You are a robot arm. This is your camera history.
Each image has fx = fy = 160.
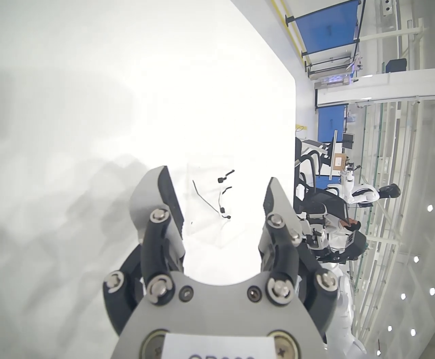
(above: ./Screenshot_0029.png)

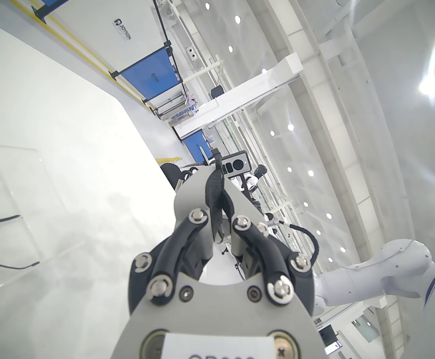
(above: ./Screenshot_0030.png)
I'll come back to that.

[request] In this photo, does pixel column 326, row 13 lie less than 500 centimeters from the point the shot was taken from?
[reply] yes
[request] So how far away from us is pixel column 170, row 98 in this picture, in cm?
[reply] By my estimate, pixel column 170, row 98 is 415.7 centimeters from the camera.
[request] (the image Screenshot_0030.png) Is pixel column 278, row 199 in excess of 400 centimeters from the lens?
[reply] yes
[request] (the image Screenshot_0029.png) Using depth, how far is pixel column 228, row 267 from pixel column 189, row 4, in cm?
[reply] Straight-line distance, pixel column 228, row 267 to pixel column 189, row 4: 35.0 centimeters.
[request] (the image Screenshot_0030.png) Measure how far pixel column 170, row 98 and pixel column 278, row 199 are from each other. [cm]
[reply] A straight line from pixel column 170, row 98 to pixel column 278, row 199 would be 489.1 centimeters long.
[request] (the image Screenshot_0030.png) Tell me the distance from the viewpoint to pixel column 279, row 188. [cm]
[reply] The distance between the lens and pixel column 279, row 188 is 595.1 centimeters.
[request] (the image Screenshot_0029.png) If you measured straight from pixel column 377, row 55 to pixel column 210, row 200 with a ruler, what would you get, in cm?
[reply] Between pixel column 377, row 55 and pixel column 210, row 200, the distance is 627.4 centimeters.
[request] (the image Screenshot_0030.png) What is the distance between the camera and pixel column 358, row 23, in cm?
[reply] The picture puts pixel column 358, row 23 at a depth of 203.1 centimeters.
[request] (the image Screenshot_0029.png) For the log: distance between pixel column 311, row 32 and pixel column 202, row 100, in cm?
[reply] The 3D distance between pixel column 311, row 32 and pixel column 202, row 100 comes to 373.3 centimeters.
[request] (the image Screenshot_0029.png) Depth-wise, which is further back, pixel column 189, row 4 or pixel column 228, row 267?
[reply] Between pixel column 228, row 267 and pixel column 189, row 4, the one that lies farther from the camera is pixel column 228, row 267.
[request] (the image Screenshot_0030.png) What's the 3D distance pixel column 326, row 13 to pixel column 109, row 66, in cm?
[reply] A straight line from pixel column 326, row 13 to pixel column 109, row 66 would be 362.4 centimeters long.
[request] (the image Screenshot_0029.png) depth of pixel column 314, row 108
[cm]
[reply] The z-distance from the camera to pixel column 314, row 108 is 497.3 centimeters.
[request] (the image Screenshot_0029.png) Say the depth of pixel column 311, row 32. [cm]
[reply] From where the picture was taken, pixel column 311, row 32 is about 256.8 centimeters away.
